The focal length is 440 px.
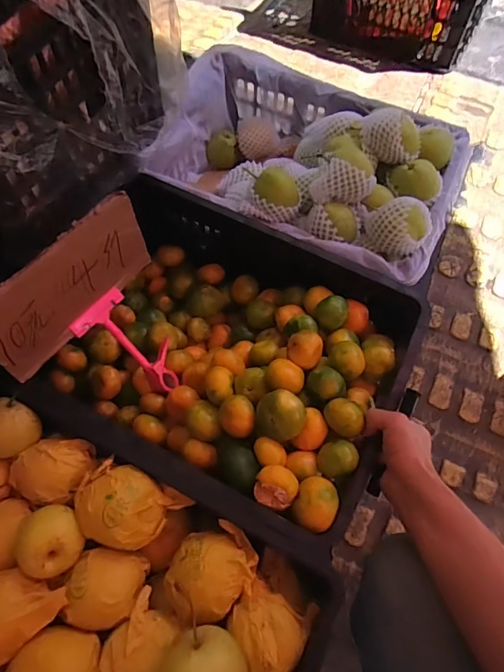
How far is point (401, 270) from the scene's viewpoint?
636 mm

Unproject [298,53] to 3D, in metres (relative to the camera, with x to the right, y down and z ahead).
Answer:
(0.145, -0.877, 1.363)

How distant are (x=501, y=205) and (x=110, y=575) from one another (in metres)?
1.132

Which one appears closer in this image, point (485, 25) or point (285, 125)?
point (285, 125)

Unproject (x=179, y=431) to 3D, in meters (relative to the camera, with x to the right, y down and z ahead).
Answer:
(-0.103, 0.136, 0.623)

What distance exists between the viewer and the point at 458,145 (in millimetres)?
754

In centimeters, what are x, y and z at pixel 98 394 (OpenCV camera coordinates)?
(-23.3, 8.9, 66.6)

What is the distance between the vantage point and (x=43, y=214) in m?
0.519

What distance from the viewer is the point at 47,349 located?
1.804ft

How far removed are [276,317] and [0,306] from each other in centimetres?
36.6

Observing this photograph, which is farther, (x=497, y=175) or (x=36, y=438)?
(x=497, y=175)

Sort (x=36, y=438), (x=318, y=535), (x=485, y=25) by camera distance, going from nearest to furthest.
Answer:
(x=318, y=535)
(x=36, y=438)
(x=485, y=25)

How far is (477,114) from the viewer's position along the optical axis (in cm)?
123.9

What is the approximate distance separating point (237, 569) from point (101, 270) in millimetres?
393

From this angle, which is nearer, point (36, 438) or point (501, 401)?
point (36, 438)

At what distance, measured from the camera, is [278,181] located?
641mm

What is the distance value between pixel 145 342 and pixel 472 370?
2.121 ft

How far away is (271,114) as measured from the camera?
35.21 inches

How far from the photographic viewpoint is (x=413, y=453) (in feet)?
1.533

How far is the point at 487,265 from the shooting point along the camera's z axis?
992mm

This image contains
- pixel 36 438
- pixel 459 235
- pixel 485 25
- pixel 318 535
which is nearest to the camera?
pixel 318 535

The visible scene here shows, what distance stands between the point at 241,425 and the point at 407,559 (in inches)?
8.90

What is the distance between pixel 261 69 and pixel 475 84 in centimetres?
82.4
